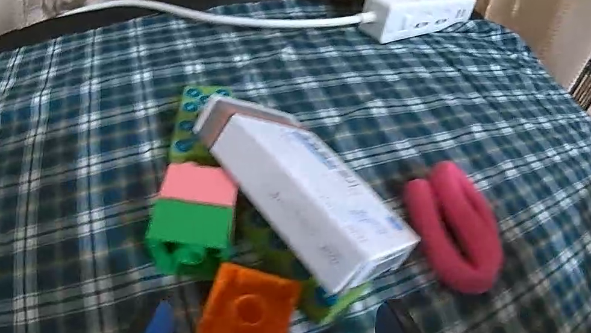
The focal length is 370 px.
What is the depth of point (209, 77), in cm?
25.1
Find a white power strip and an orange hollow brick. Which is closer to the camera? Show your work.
White power strip: at (402, 15), depth ≈ 30.0 cm
Orange hollow brick: at (248, 309), depth ≈ 13.5 cm
Compare the depths: 13.5 < 30.0
Closer: orange hollow brick
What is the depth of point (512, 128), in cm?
26.3
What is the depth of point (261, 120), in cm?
16.2
